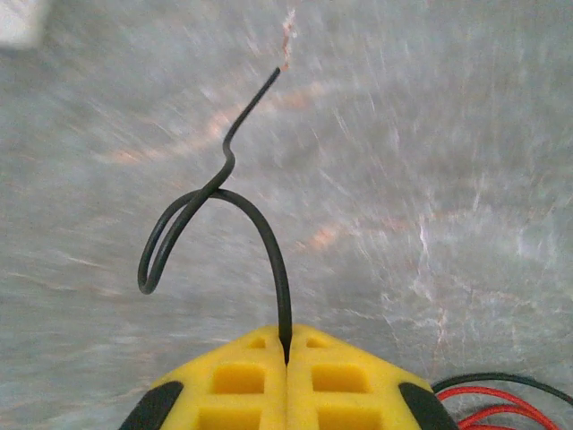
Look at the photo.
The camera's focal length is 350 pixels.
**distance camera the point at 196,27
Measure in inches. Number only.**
10.8

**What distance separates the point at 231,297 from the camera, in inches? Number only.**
9.0

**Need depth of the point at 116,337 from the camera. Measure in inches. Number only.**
9.5

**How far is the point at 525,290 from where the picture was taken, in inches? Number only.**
7.7

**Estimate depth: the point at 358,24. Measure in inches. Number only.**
9.7

